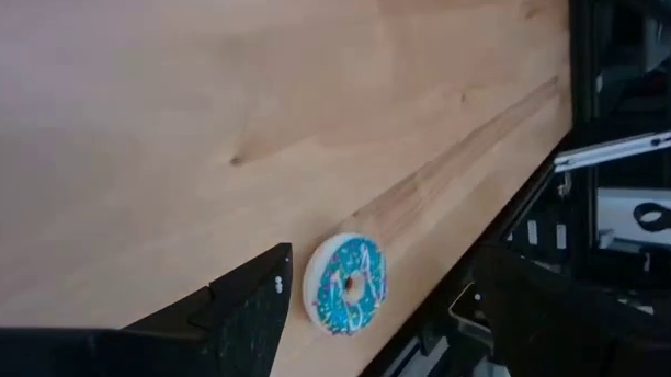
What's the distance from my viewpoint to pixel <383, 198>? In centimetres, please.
around 20.0cm
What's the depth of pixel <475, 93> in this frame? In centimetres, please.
around 28.2cm
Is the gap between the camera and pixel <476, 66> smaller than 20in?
yes
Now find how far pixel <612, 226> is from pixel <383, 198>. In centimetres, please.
around 54.9cm
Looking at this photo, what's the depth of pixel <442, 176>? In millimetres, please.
around 251mm
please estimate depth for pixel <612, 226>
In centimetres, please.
around 55.5cm
